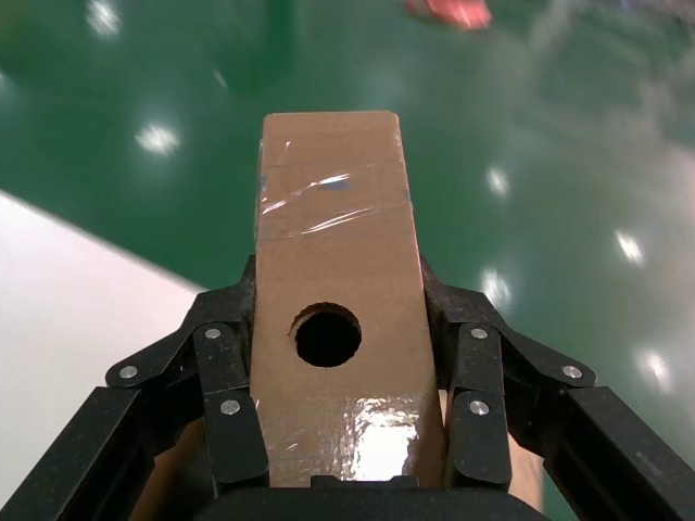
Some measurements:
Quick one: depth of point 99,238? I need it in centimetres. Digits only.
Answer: 62.6
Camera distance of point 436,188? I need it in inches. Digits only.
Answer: 33.5
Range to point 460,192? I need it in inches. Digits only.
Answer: 33.8
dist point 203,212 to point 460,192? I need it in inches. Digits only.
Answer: 17.7
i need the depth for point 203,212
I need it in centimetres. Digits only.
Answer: 69.4
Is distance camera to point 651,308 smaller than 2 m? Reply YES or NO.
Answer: YES
